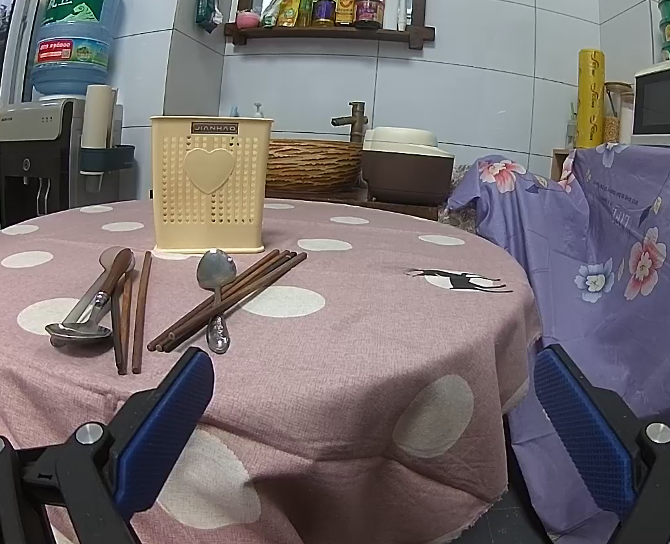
Seen from the camera, the spot at (x=229, y=70) lies at a depth of 53.2 inches.
Looking through the camera, the spot at (x=200, y=59) is about 45.9 inches away.
Relative to the camera, the spot at (x=521, y=29) sits at a depth of 45.9 inches.
In camera coordinates, the spot at (x=318, y=86) has a depth of 52.4 inches.
The spot at (x=226, y=350) appears at a camera distance of 9.5 inches.
The distance from the camera to the spot at (x=488, y=272) is 17.1 inches.
The depth of the spot at (x=515, y=287) is 14.9 inches.
